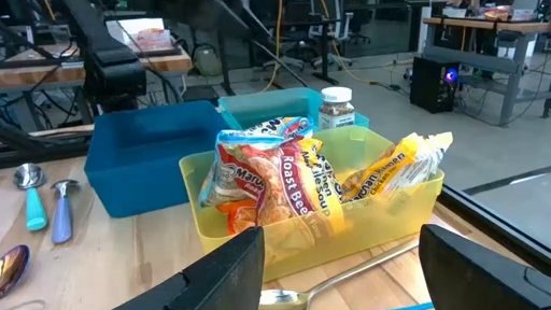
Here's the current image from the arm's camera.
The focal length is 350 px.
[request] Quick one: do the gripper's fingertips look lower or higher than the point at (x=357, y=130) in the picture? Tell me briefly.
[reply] In the picture, the gripper's fingertips appear lower than the point at (x=357, y=130).
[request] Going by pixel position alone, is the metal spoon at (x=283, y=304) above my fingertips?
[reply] No.
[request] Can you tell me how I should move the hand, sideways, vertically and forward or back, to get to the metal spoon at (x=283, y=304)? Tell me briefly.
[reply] 3.8cm left, 13.4cm down and 13.6cm forward in the hand's frame.
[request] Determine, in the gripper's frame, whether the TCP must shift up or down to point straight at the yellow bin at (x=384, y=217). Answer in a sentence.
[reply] In the gripper frame, pointing straight at the yellow bin at (x=384, y=217) requires the gripper to move down.
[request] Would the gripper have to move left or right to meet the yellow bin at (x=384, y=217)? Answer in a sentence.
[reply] I'd say right.
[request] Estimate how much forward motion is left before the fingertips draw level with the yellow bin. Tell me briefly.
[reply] Looks like 21.9cm.
